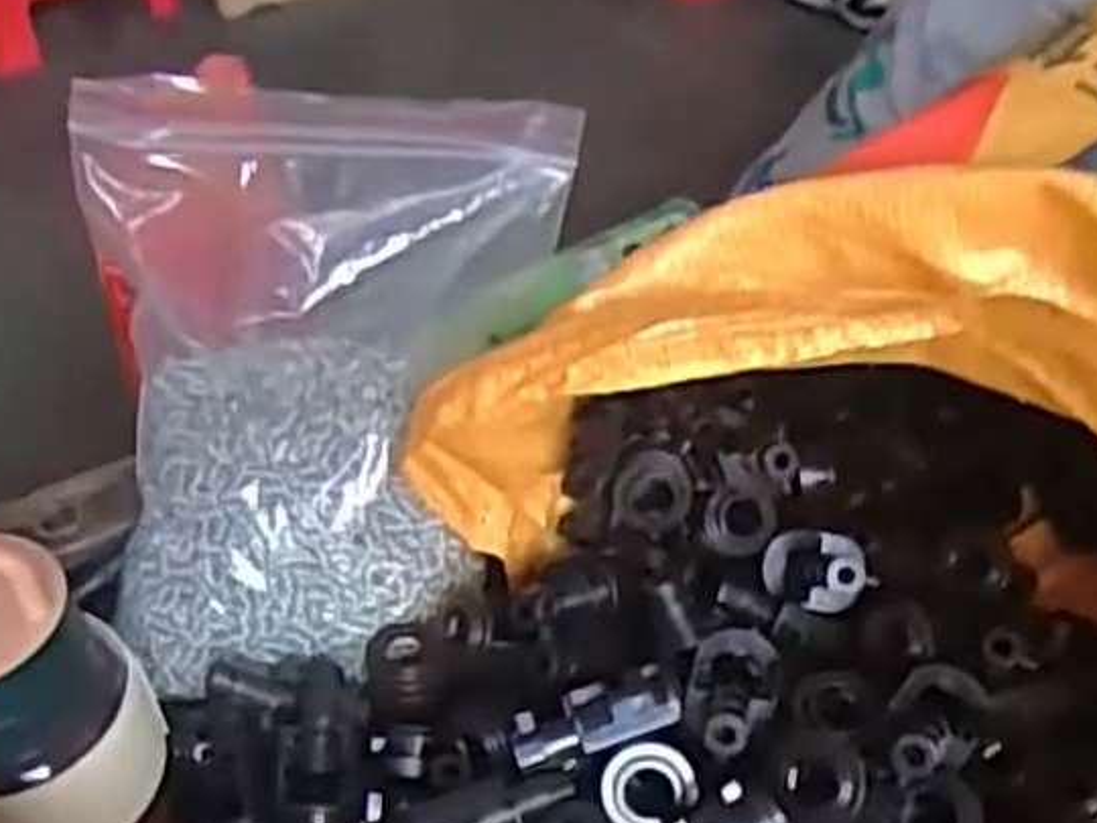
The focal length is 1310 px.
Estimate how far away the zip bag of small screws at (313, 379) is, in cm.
42.9
